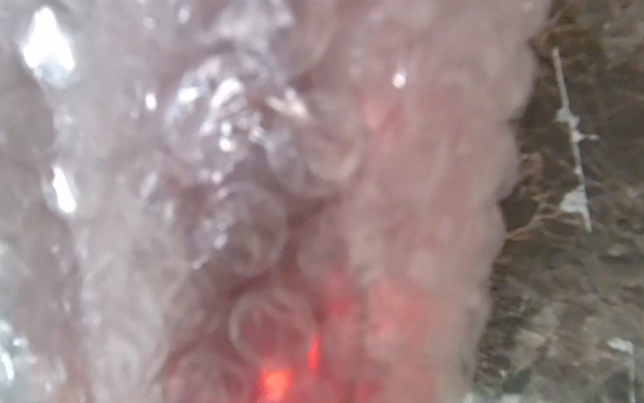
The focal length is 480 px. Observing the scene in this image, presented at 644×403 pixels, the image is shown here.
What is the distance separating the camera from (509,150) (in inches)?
4.02

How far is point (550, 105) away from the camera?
9.9 centimetres

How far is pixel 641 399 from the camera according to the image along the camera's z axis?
11.3 centimetres

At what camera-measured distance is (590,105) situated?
3.89 inches

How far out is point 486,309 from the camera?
4.36 inches

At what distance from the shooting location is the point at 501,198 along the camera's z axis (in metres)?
0.105
